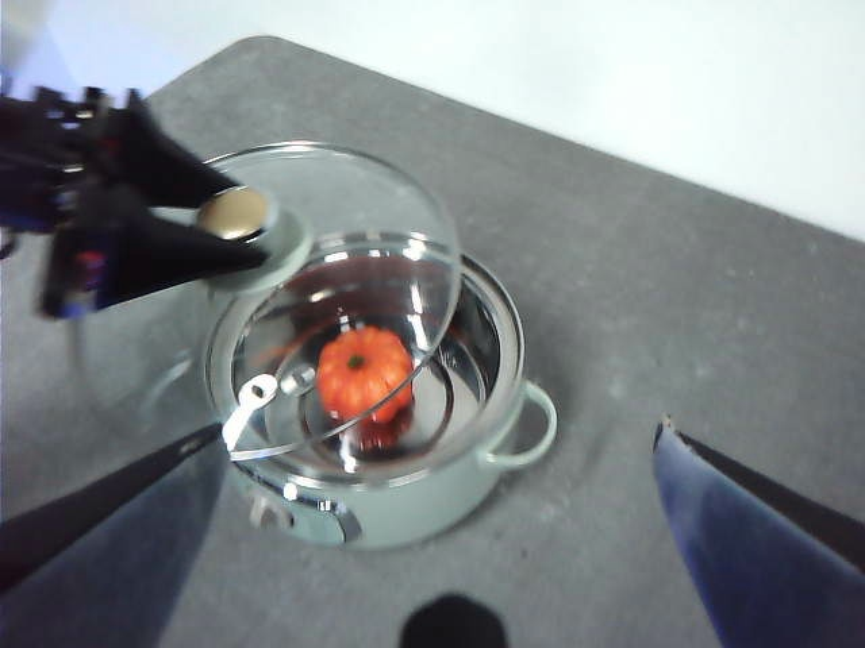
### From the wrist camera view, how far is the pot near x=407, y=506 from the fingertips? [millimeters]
305

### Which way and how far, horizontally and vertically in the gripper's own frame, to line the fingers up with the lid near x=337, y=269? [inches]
left by 3.6 / down by 2.9

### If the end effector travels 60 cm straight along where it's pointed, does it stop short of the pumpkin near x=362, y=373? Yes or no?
no

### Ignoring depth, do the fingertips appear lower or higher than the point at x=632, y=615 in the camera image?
higher

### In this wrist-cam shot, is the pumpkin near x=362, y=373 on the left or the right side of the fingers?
left

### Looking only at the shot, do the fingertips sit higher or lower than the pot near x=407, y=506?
higher

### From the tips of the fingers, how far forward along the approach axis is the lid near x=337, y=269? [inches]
15.4

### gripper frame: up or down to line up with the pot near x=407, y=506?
down

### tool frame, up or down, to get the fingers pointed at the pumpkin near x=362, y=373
down

